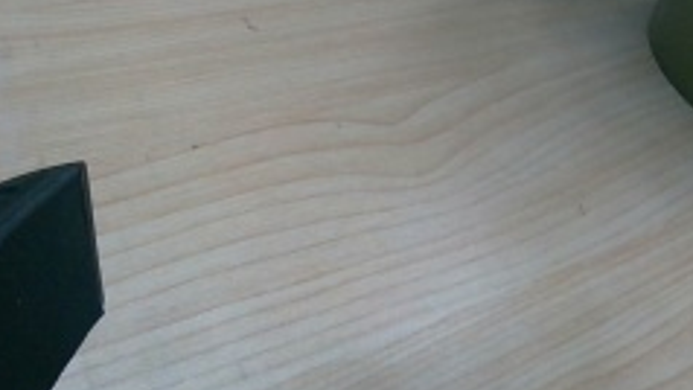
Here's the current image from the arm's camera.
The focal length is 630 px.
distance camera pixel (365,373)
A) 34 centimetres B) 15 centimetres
B) 15 centimetres

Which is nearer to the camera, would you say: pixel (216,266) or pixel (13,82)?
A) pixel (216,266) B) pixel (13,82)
A) pixel (216,266)

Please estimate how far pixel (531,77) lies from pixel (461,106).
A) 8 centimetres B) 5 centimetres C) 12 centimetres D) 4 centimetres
D) 4 centimetres

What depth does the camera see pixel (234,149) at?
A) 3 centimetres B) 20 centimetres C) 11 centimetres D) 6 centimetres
B) 20 centimetres

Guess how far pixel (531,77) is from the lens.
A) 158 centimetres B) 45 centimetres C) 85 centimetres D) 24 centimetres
D) 24 centimetres

